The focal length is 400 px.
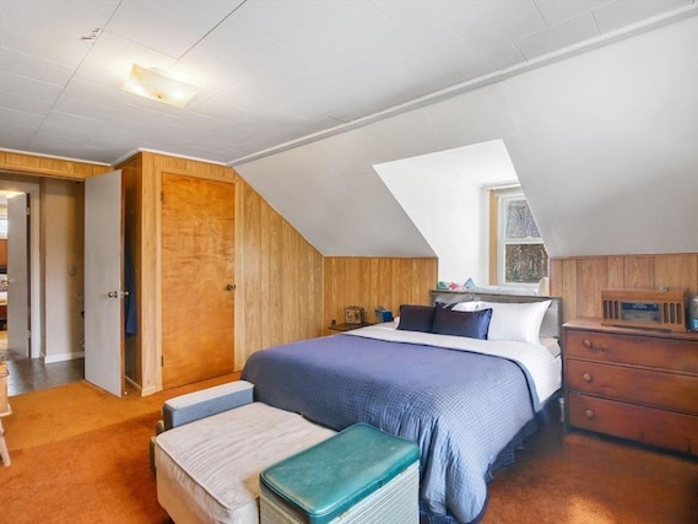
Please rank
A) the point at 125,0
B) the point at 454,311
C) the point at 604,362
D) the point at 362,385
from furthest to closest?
1. the point at 454,311
2. the point at 604,362
3. the point at 362,385
4. the point at 125,0

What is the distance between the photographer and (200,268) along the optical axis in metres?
4.09

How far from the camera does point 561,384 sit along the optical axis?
2.76m

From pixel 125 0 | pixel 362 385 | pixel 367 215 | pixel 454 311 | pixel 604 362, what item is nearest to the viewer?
pixel 125 0

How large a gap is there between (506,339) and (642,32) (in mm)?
1958

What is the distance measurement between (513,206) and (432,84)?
2.24 m

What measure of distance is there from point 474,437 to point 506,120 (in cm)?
176

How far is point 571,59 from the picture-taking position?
1.93 metres

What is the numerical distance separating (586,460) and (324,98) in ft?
8.88

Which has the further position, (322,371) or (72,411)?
(72,411)

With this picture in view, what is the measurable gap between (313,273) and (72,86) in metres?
3.16

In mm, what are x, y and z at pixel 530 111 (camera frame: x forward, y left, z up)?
(2243, -1027, 852)

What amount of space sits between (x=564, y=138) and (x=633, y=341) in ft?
4.36

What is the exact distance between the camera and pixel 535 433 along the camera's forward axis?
8.72 feet

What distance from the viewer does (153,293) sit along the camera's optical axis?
148 inches

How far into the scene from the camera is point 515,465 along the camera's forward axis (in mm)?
2331

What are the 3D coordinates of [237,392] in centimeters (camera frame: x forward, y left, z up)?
(247, 67, -78)

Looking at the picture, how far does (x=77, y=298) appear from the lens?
16.8 feet

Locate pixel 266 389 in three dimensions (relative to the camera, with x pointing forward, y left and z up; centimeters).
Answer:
(251, 50, -79)

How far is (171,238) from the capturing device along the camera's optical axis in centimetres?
386

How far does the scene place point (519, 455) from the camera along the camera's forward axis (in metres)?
2.43

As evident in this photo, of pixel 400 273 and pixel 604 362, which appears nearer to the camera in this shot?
pixel 604 362
